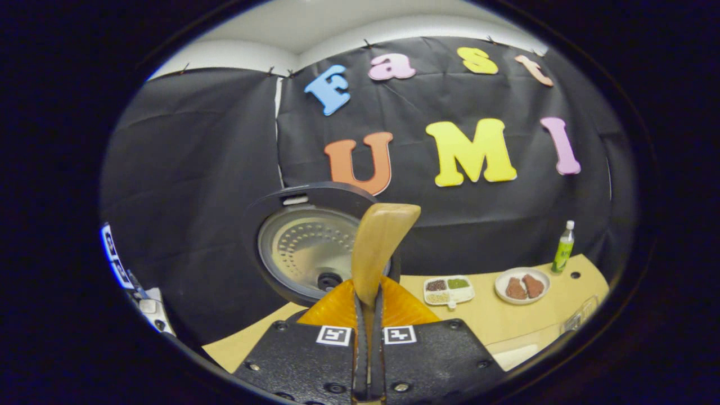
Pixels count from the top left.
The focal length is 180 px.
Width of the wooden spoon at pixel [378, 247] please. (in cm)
2.4 centimeters.
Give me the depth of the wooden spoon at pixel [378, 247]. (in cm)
9.5 centimeters.
